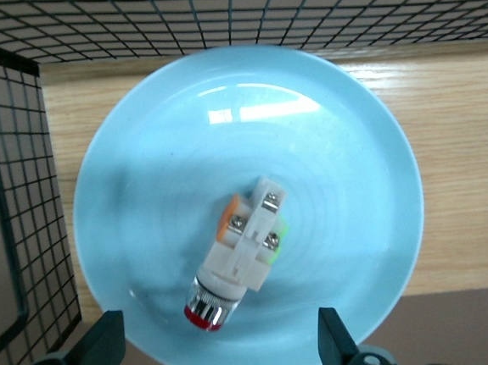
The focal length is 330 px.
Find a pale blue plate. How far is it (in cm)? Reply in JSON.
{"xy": [140, 196], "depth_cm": 18.2}
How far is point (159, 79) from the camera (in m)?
0.157
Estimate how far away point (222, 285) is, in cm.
16.2
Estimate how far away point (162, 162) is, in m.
0.179
